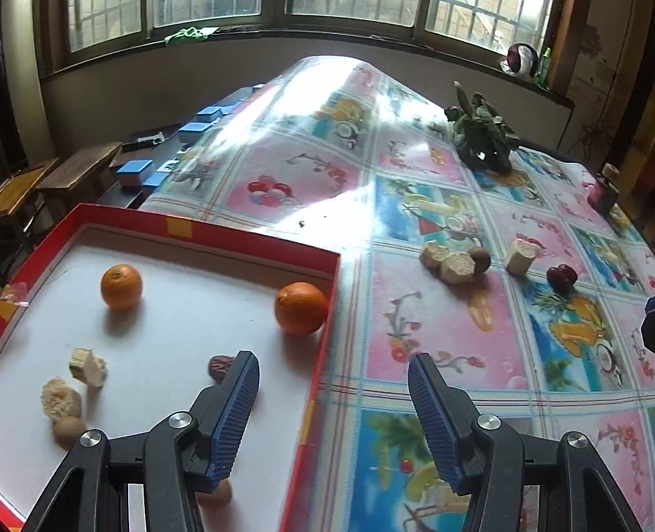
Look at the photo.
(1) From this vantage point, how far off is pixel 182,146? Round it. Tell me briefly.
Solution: It's roughly 38cm from the lens.
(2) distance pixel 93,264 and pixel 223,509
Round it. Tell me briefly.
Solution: Straight line: 22cm.
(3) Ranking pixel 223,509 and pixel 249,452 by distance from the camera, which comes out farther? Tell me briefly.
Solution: It would be pixel 249,452.
